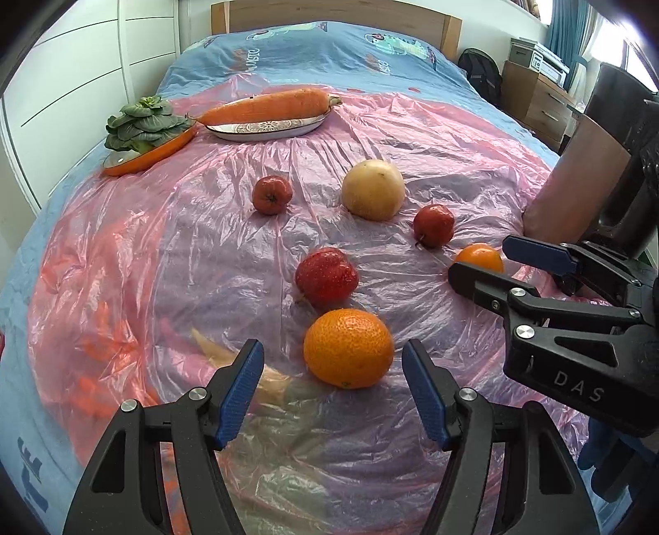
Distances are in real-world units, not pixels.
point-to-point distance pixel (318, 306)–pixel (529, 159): 495 millimetres
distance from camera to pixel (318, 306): 147 millimetres
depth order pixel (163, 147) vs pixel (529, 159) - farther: pixel (529, 159)
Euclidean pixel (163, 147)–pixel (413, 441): 402 millimetres
